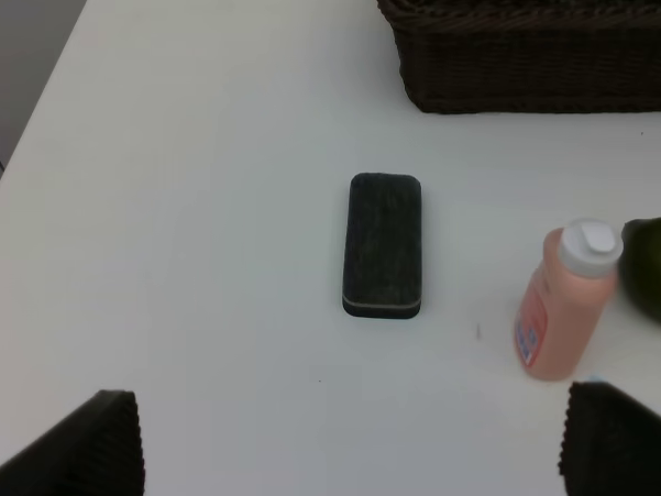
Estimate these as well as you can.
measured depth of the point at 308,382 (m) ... 0.345
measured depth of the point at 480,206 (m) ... 0.408
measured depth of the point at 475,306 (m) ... 0.367
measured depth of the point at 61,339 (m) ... 0.365
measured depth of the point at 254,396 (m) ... 0.341
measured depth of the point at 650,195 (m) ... 0.408
